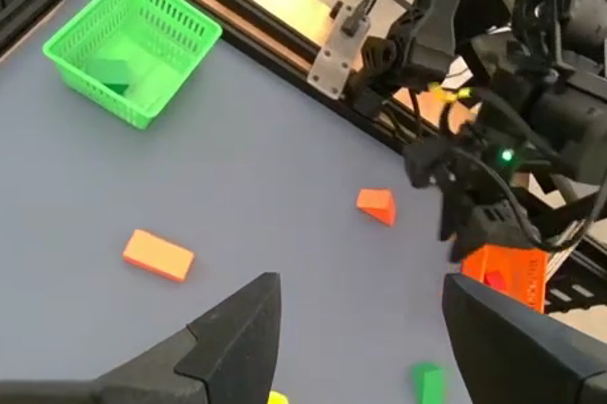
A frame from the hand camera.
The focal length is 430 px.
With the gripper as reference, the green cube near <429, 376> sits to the right.
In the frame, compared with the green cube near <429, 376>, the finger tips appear higher.
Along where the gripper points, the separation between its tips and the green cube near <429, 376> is 31.6 centimeters.
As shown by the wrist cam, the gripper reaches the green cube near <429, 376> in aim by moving down.
